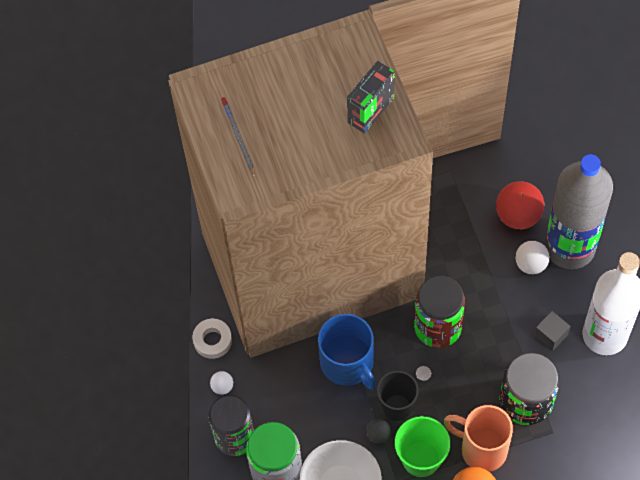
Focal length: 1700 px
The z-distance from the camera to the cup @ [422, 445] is 277 cm.
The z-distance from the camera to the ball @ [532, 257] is 285 cm.
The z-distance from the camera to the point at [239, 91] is 245 cm.
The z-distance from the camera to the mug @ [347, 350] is 284 cm.
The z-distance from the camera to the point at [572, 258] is 286 cm.
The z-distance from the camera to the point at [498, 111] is 290 cm.
